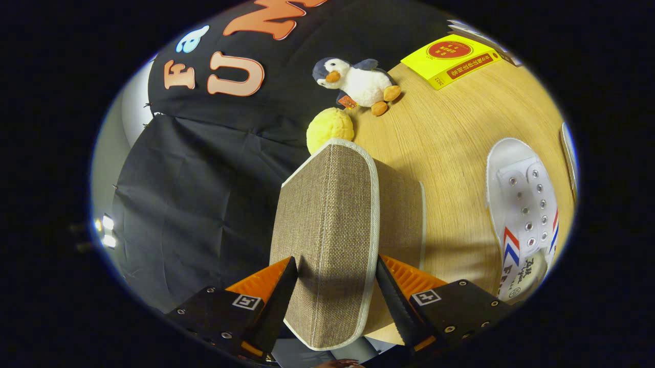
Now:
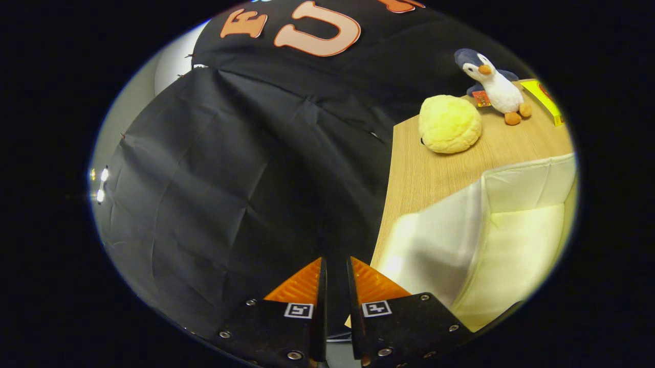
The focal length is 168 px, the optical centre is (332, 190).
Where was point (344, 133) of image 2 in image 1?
[284, 153]
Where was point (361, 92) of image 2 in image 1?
[287, 117]
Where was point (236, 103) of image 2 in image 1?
[197, 147]
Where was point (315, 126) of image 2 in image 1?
[259, 153]
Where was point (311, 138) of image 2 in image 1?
[258, 163]
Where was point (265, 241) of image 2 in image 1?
[243, 249]
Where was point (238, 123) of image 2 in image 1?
[202, 163]
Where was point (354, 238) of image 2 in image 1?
hidden
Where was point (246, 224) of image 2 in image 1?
[226, 238]
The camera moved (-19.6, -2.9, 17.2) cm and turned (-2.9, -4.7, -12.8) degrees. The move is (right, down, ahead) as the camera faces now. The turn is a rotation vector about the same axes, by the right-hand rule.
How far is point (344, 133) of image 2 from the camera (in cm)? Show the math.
Match in image 1: (284, 153)
Lens distortion: too large to triangulate
Depth ≈ 75.6 cm
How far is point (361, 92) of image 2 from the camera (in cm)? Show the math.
Match in image 1: (287, 117)
Lens distortion: too large to triangulate
Depth ≈ 61.8 cm
